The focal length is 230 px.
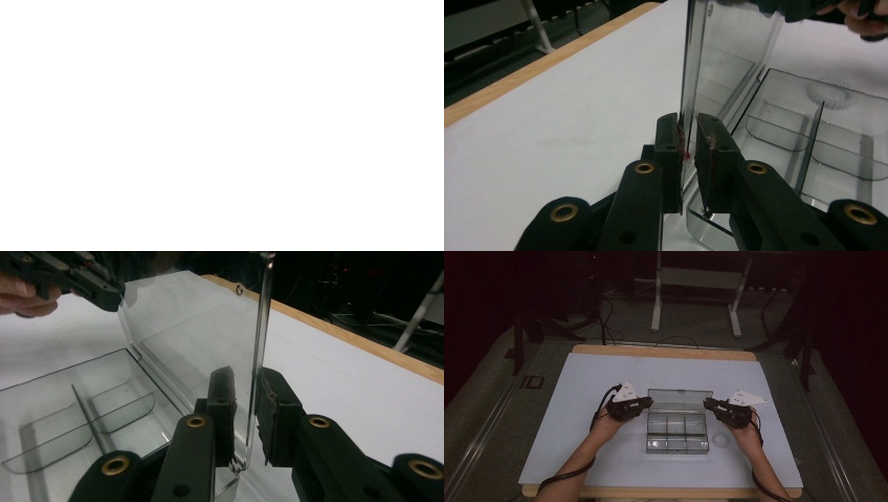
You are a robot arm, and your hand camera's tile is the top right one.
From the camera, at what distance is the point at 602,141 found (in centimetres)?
23.8

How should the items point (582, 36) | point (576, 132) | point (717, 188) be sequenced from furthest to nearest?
point (582, 36), point (576, 132), point (717, 188)

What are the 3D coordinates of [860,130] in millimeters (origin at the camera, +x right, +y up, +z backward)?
(194, -4, -226)

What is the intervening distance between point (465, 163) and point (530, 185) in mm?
81

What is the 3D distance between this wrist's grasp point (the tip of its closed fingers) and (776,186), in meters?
0.058

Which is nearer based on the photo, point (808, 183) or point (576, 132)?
point (808, 183)

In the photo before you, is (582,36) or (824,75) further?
(582,36)

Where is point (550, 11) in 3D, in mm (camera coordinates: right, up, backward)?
(-1031, 1024, -2009)

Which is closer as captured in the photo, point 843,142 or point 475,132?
point 843,142

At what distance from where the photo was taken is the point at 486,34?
1.359 meters

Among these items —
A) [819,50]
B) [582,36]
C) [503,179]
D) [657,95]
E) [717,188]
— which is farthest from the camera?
[582,36]

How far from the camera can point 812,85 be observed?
0.742 ft

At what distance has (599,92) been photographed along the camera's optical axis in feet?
0.976

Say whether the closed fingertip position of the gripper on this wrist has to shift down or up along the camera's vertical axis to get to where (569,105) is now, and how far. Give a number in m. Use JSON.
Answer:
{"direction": "up", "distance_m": 0.033}

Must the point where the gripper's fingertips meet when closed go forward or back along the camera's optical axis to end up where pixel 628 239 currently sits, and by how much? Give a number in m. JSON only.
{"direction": "back", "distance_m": 0.064}

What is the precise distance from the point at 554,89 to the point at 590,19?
211.0 cm

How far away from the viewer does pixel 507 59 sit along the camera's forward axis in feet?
5.257

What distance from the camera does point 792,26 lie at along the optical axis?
1.356 feet

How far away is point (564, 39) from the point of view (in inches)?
75.08

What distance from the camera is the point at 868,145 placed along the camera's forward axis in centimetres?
21.6

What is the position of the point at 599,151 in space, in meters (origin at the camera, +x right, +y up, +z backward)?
(-0.067, -0.026, -0.230)

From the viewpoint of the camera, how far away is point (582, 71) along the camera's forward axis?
1.101 ft

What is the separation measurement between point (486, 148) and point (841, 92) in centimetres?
36.2

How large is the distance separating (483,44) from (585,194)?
1905 millimetres

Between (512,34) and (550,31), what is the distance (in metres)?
0.423

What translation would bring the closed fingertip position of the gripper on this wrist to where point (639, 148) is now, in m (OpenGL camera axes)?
(-0.037, -0.015, -0.117)

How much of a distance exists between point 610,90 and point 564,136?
8.8 centimetres
